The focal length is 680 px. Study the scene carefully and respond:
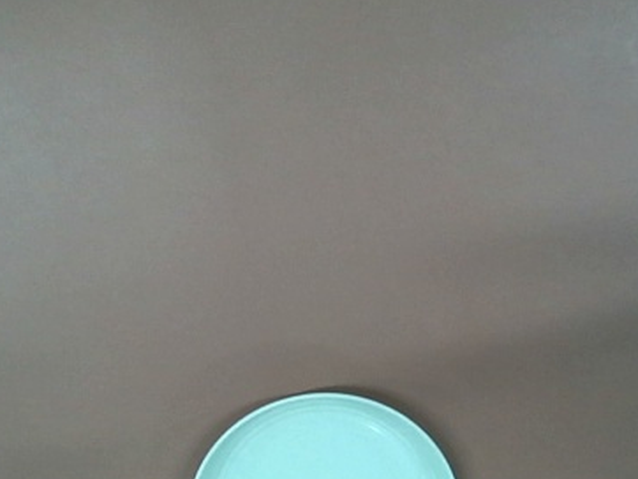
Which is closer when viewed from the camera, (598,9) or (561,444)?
(598,9)

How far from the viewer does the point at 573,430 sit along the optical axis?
19.46 inches

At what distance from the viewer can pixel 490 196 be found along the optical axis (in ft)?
1.57

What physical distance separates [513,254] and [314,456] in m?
0.21

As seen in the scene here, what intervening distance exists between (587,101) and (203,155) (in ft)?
0.87

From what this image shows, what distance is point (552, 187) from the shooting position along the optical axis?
47.7 centimetres

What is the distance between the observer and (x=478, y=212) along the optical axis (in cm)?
47.9

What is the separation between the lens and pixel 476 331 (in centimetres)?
48.7

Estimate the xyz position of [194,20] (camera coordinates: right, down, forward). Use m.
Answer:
(-0.082, -0.144, 0.466)

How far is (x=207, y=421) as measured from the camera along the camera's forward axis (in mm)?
494

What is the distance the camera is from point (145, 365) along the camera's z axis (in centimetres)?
48.9

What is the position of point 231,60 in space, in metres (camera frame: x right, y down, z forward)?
(-0.058, -0.119, 0.469)

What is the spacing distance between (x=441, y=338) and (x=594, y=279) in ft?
0.38

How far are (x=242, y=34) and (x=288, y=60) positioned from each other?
1.37 inches

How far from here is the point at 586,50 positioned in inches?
18.44

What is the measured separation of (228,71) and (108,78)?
0.08 metres

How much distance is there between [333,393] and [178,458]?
0.13 metres

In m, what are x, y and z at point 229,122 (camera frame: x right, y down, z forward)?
(-0.061, -0.079, 0.473)

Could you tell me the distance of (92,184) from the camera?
477mm
